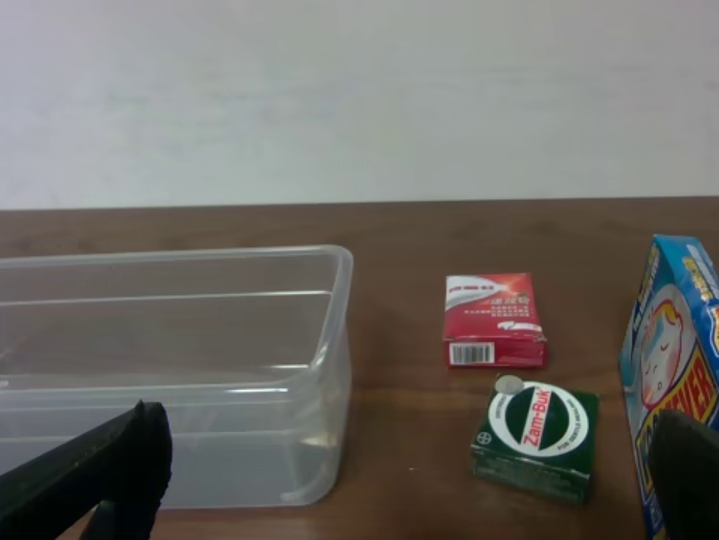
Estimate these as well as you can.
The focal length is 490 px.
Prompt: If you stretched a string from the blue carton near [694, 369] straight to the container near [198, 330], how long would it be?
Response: 31.3 cm

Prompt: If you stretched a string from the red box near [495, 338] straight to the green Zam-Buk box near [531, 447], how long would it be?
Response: 8.7 cm

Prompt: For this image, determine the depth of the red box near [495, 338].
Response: 33.0 cm

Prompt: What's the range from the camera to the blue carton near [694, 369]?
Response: 21.9 cm

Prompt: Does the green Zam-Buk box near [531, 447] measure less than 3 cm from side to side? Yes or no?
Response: no

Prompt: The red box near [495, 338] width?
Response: 6.5 cm

